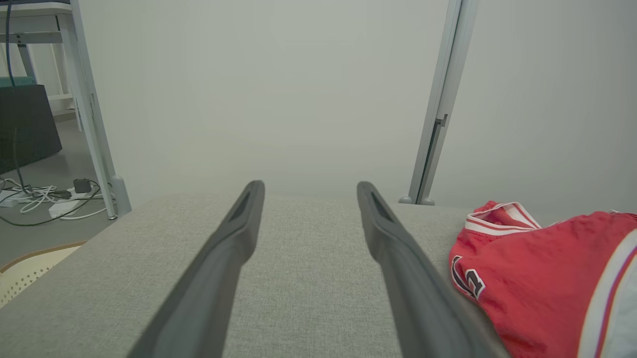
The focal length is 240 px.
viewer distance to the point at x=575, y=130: 0.65 m.
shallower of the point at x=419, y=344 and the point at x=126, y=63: The point at x=419, y=344.
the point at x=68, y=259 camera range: 0.31 m.
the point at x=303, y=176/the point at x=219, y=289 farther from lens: The point at x=303, y=176.
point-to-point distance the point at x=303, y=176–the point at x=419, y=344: 0.71 m.
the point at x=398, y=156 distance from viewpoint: 0.72 m.
